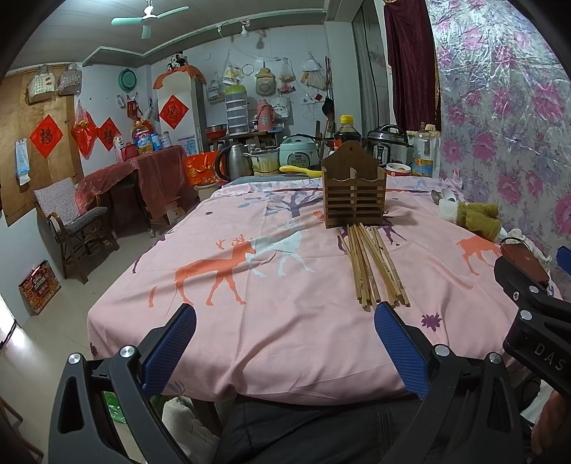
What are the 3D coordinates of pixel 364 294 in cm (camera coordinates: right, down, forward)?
(11.6, 7.6, 30.7)

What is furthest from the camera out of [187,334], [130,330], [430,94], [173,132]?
[173,132]

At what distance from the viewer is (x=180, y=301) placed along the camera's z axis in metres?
0.319

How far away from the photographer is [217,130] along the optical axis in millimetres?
2042

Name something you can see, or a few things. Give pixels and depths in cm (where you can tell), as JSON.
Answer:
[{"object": "chair", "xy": [68, 221]}, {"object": "brown slatted wooden utensil holder", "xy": [354, 193], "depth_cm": 47.1}, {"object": "pink deer-print tablecloth", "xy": [250, 321], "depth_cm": 28.1}]

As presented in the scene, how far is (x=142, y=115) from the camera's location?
221.0 centimetres

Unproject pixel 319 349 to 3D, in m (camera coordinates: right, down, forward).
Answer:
(0.038, 0.124, 0.234)

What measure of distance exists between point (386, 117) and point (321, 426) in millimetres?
2756

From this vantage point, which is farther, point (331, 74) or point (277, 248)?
point (331, 74)

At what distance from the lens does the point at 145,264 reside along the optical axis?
418 millimetres

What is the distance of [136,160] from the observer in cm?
133.7

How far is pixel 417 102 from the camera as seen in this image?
857 mm

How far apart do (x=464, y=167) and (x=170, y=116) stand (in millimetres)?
2870

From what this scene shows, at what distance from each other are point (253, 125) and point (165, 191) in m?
1.211

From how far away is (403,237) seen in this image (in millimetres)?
433

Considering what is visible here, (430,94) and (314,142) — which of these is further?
(314,142)

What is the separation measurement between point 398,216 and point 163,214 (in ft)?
6.373

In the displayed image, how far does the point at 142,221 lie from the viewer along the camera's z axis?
2.183 m
